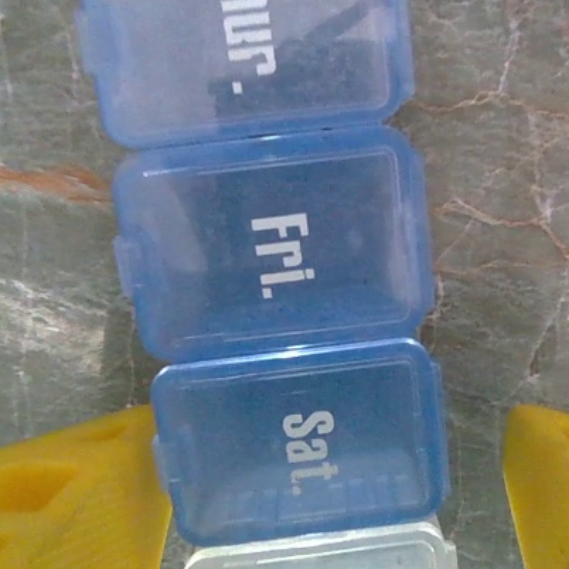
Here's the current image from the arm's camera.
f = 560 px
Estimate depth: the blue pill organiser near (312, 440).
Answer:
7.7 cm.
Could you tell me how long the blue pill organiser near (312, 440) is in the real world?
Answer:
4.0 cm.
